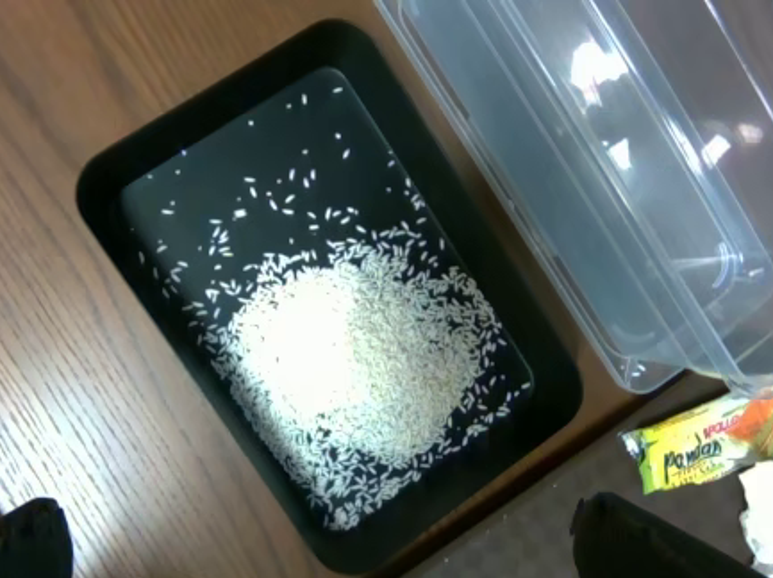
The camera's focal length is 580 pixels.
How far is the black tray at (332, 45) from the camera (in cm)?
34.7
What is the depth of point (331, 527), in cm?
35.6
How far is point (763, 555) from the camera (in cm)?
37.6
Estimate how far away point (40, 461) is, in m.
0.332
